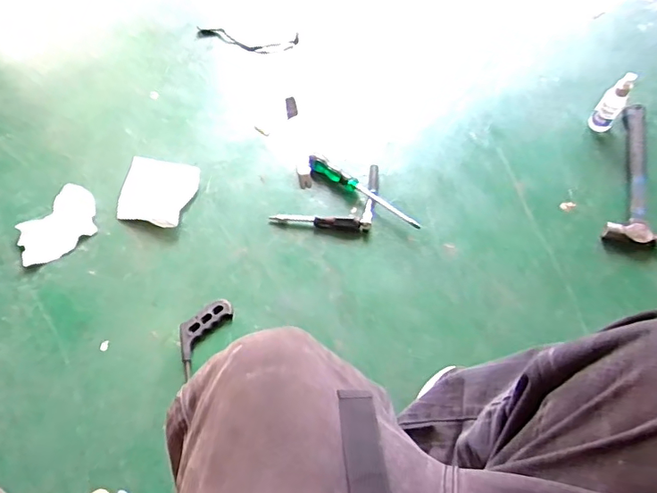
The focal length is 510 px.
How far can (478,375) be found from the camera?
2.053 feet

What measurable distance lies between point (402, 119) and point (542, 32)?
452 mm

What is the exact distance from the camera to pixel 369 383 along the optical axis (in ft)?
1.788

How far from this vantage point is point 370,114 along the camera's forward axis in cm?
111.9

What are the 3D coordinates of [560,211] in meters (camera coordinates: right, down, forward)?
(0.440, -0.067, 0.997)

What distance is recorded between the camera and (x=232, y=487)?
1.442ft

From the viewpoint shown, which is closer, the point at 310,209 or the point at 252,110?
the point at 310,209

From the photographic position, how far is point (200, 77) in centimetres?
114.4

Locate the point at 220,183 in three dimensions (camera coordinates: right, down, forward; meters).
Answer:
(-0.219, -0.127, 1.026)

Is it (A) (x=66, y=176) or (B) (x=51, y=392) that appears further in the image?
(A) (x=66, y=176)

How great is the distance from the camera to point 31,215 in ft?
3.193

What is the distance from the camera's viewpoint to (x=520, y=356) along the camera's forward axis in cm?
56.6

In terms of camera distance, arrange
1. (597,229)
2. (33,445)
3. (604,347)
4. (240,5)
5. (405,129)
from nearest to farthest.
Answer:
(604,347), (33,445), (597,229), (405,129), (240,5)

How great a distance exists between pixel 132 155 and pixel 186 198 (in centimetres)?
16.4

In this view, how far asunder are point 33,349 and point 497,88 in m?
1.089

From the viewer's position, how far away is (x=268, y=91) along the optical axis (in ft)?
3.702

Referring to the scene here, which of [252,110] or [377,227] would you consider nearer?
[377,227]

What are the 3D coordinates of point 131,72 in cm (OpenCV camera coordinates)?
(-44.4, -39.1, 114.1)

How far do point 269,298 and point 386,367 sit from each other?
237mm

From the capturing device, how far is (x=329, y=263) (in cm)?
95.3

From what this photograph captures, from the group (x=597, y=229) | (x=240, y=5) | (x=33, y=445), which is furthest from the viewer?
(x=240, y=5)

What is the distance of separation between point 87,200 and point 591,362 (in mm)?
904

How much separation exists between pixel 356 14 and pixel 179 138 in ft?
1.858
